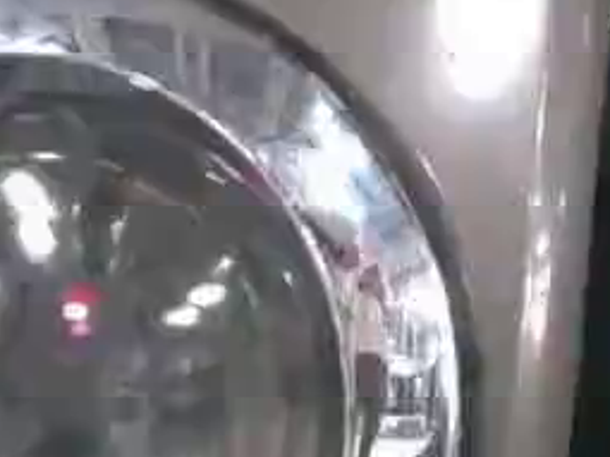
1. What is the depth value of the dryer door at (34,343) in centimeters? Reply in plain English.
51.2 cm, roughly.
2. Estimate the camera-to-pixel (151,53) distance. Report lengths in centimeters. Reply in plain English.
Estimated at 52.2 cm.
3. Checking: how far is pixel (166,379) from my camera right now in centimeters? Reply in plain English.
Maybe 50.9 cm.
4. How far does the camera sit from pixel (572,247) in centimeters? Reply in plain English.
Estimated at 51.4 cm.
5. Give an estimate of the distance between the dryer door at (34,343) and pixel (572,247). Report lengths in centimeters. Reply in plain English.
~35.3 cm
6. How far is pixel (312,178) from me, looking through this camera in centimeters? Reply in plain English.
About 50.8 cm.
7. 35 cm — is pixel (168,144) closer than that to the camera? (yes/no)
No.
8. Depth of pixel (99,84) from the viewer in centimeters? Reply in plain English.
Roughly 52.4 cm.
